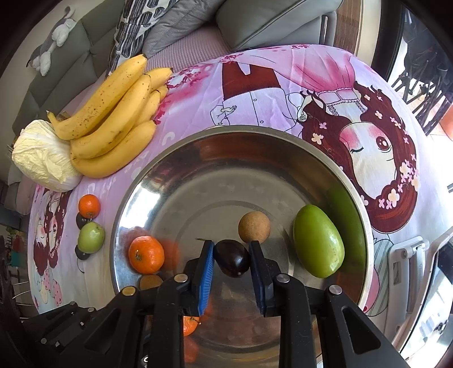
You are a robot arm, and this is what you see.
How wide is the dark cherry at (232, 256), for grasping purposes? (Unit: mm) 21
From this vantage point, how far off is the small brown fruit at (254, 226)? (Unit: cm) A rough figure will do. 13
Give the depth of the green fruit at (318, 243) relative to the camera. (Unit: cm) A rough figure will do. 11
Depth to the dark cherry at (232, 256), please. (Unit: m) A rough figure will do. 0.11
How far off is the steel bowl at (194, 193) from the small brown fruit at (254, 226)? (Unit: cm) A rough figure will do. 8
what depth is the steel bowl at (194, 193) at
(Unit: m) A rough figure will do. 0.17
